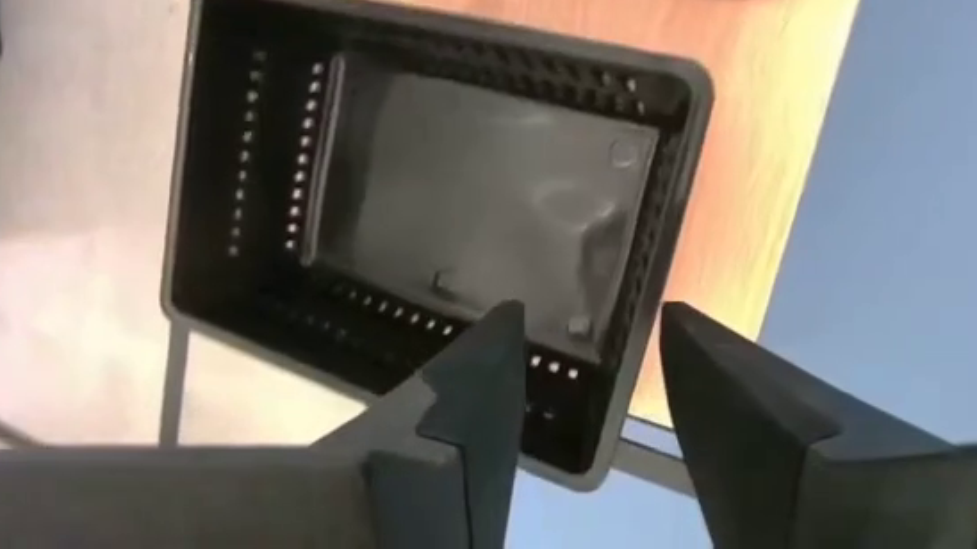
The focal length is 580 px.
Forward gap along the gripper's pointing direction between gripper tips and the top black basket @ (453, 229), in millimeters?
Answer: Approx. 108 millimeters.
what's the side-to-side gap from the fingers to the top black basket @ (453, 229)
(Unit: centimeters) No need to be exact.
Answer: Looks like 4 centimeters to the left.
